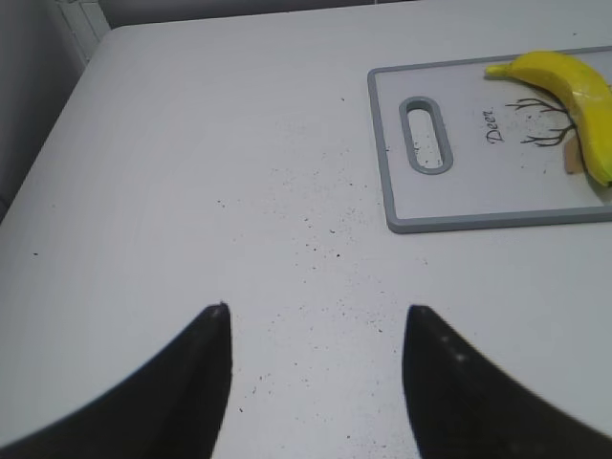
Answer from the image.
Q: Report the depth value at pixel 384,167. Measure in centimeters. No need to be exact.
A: 44 cm
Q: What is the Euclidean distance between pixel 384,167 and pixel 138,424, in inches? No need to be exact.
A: 15 in
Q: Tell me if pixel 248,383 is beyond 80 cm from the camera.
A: No
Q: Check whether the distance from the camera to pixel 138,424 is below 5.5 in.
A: Yes
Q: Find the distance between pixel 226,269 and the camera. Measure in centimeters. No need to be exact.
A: 39 cm
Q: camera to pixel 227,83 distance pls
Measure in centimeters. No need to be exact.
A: 55 cm
